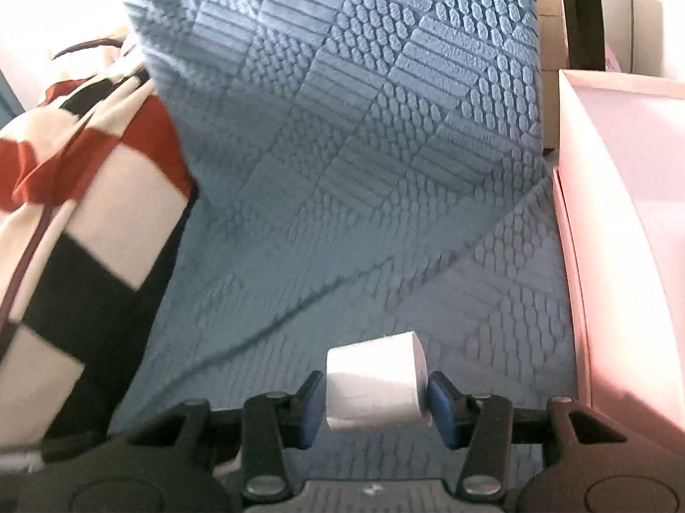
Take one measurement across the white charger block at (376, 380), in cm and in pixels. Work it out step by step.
Physical size ~ 3.3 cm
Edges: (374, 339), (379, 427)
Size in pixels = sqrt((379 - 374)**2 + (427 - 339)**2) = 88 px
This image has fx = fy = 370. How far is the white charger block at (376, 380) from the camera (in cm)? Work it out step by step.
Depth = focal length * physical size / size in pixels = 370 * 3.3 / 88 = 13.9 cm
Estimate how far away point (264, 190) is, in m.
0.34
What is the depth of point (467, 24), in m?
0.20
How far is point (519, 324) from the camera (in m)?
0.23
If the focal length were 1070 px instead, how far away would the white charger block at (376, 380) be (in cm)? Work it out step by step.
Depth = focal length * physical size / size in pixels = 1070 * 3.3 / 88 = 40.1 cm
